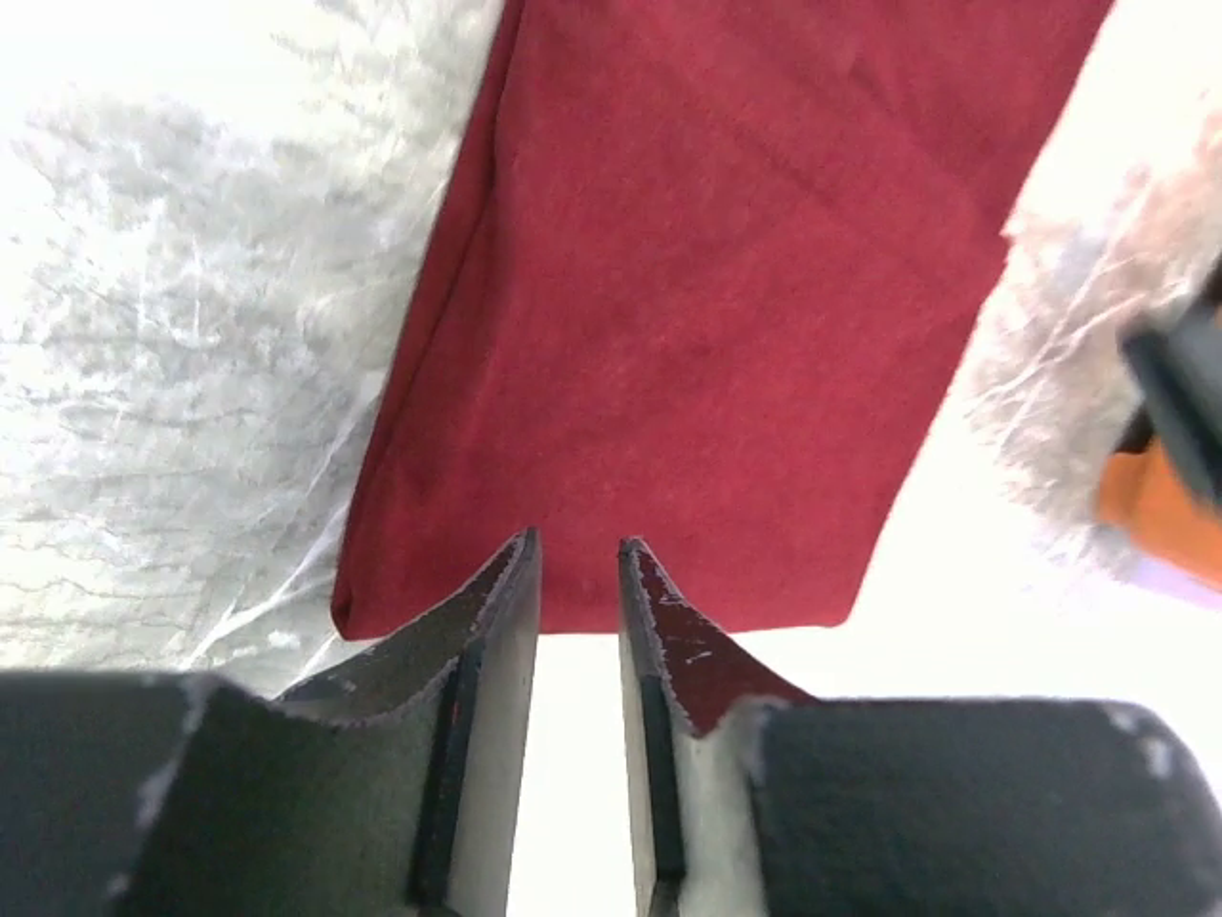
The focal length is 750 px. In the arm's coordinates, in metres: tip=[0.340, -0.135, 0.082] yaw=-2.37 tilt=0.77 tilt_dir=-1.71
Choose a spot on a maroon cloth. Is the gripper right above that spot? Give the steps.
Maroon cloth: pixel (715, 258)
Where the gripper would land: (446, 452)
Gap right in the image ≈ 0.089 m
Gap up in the image ≈ 0.040 m
Image right, in the arm's axes = (cos(yaw), sin(yaw)) = (cos(-2.37), sin(-2.37)) = (-0.717, -0.697)
Image up, in the arm's axes = (-sin(yaw), cos(yaw)) = (0.697, -0.717)
Move = gap right × image right + gap up × image up = 0.089 × (-0.717, -0.697) + 0.040 × (0.697, -0.717) = (-0.036, -0.091) m
New position = tip + move = (0.340, -0.135) + (-0.036, -0.091) = (0.304, -0.226) m
Length of the move = √((-0.036)² + (-0.091)²) = 0.098 m
Lined up (within 0.02 m)? 0.098 ≥ 0.02, so no
